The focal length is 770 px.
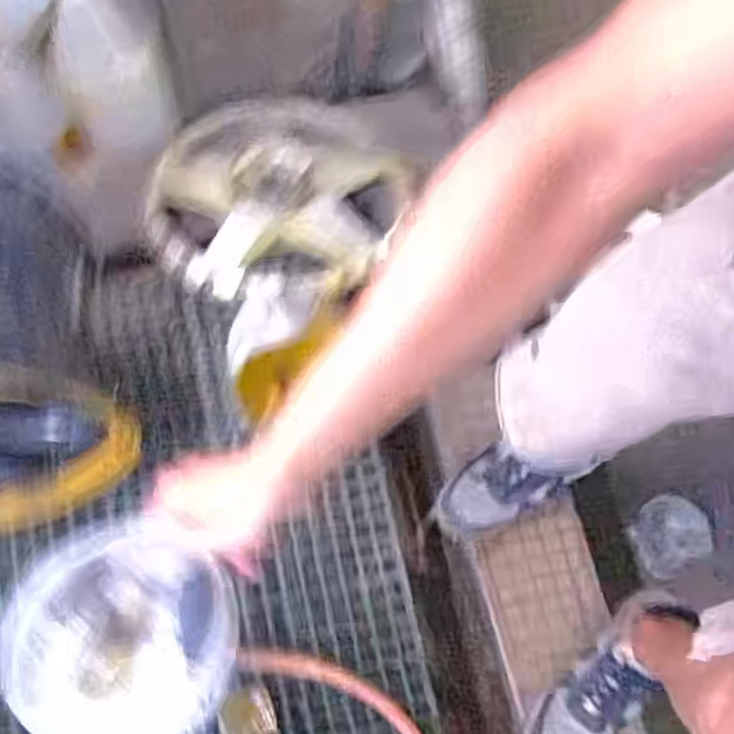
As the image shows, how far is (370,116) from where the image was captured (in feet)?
4.025

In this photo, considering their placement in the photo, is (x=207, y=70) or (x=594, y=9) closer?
(x=207, y=70)

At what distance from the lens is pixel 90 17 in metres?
1.143

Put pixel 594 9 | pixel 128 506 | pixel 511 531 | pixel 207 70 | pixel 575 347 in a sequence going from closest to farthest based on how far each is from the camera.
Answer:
1. pixel 575 347
2. pixel 128 506
3. pixel 511 531
4. pixel 207 70
5. pixel 594 9

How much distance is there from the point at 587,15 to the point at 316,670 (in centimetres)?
111.4

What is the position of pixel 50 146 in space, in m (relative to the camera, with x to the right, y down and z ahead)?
(-0.486, -0.326, 1.208)

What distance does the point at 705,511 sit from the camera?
4.028ft

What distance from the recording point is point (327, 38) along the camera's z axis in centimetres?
131.6

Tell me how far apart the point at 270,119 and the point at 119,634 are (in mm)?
888

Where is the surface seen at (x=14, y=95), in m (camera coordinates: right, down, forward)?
(-0.509, -0.378, 1.142)

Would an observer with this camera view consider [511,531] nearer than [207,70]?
Yes

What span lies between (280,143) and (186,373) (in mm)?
372

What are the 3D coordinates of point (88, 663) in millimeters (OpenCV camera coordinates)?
(-198, 209, 502)

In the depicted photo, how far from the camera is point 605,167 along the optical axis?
35.3 cm

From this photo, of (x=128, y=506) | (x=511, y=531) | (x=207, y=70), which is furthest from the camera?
(x=207, y=70)

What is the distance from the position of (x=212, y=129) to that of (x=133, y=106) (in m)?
0.152

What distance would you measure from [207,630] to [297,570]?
0.416 m

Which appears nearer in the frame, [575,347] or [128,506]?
[575,347]

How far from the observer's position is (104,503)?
892 mm

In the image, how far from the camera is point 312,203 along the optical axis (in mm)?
1118

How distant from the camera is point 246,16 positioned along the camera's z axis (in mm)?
1216

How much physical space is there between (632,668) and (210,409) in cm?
60.3

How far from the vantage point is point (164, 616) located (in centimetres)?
52.8
